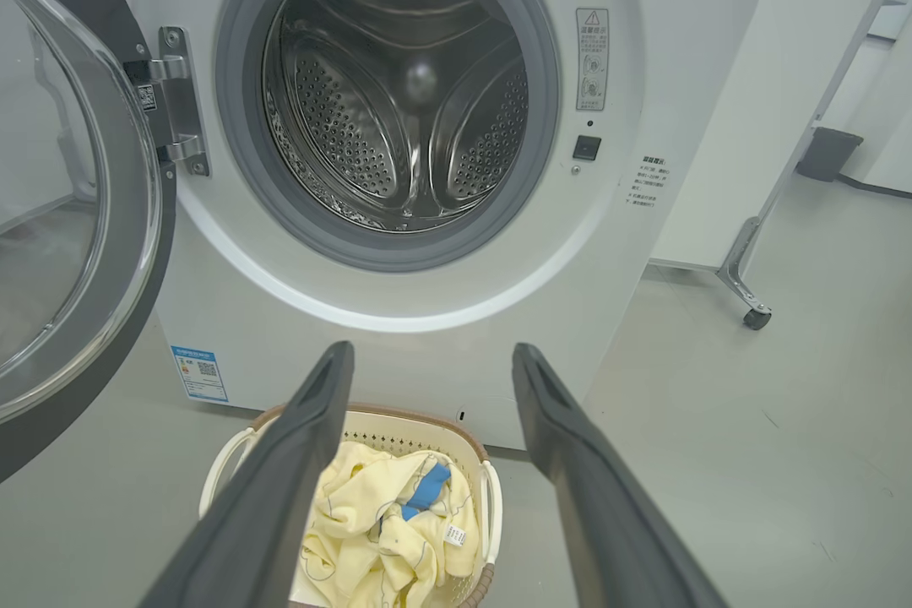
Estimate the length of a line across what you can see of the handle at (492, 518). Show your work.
True span ≈ 9.5 cm
Opposite edges: (492, 464), (492, 563)
Apparent span = 563 − 464 = 99 px
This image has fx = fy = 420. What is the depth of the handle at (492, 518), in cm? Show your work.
Distance from the camera = focal length × true span / apparent span = 420 × 9.5 / 99 = 40.3 cm
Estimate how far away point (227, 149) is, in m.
0.430
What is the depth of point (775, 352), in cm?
96.7
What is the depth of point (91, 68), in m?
0.284
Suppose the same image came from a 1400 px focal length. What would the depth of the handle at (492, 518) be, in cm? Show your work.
Distance from the camera = focal length × true span / apparent span = 1400 × 9.5 / 99 = 134.3 cm
